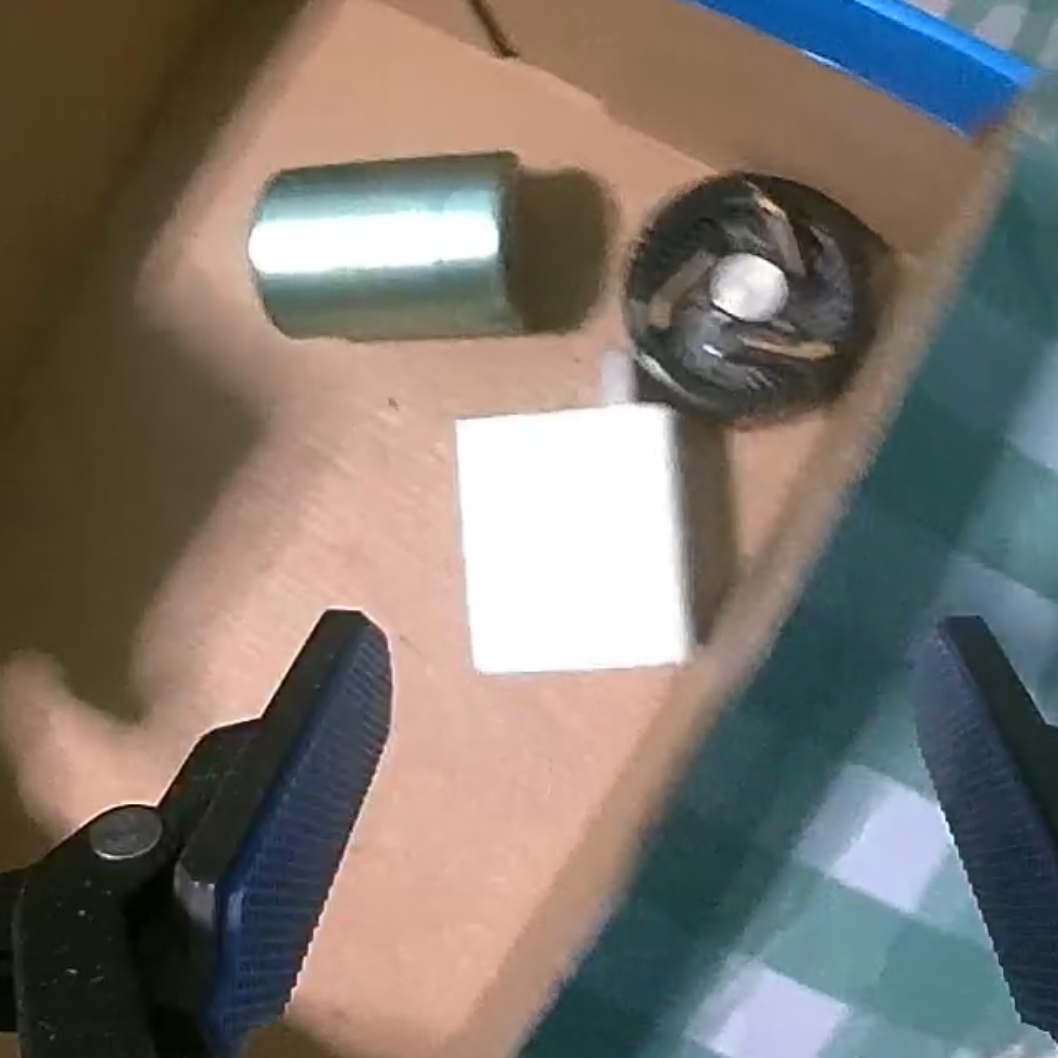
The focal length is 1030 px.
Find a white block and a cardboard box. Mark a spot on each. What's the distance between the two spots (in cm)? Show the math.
White block: pixel (576, 566), depth: about 22.2 cm
Cardboard box: pixel (5, 393), depth: about 26.8 cm
Gap in the image plane: about 18.4 cm
Depth gap = 26.8 - 22.2 = 4.6 cm
Distance = sqrt(gap in the image plane^2 + depth gap^2) = sqrt(18.4^2 + 4.6^2) = 19.0 cm
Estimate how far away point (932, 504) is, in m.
0.249
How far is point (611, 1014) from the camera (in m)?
0.233
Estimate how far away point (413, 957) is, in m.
0.237
